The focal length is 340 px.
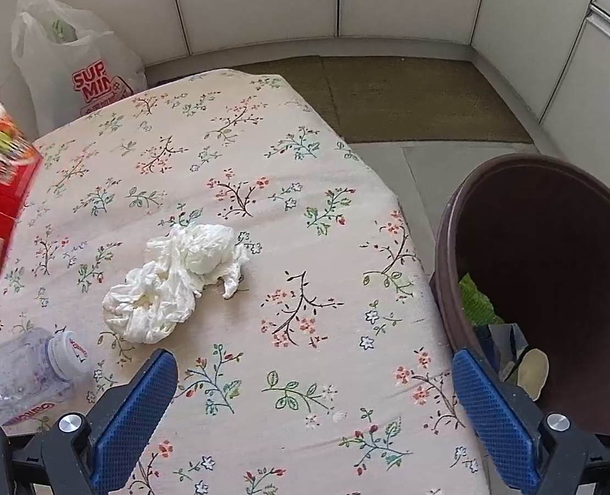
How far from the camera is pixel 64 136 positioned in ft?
1.201

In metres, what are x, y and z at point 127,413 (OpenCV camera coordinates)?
(-0.047, 0.043, 0.072)

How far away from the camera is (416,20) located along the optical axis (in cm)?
75.6

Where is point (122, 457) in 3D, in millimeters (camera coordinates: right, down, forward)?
(-47, 53, 65)

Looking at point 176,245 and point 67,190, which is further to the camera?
point 67,190

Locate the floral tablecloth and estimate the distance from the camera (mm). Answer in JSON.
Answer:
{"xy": [316, 449], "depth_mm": 179}

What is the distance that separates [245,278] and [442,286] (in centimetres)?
13.7

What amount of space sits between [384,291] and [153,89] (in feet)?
1.294

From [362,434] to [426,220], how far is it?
0.472 m

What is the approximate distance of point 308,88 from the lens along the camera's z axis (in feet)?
2.642

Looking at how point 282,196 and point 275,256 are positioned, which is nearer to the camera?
point 275,256

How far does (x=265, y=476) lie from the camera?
17.1 cm

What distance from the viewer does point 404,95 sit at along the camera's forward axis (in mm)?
779

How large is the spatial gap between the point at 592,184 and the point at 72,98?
0.956m

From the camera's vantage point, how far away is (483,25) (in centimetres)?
71.1

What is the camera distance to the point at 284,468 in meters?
0.173

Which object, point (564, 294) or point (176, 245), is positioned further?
point (564, 294)

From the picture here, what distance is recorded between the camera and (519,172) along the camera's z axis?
0.261 metres
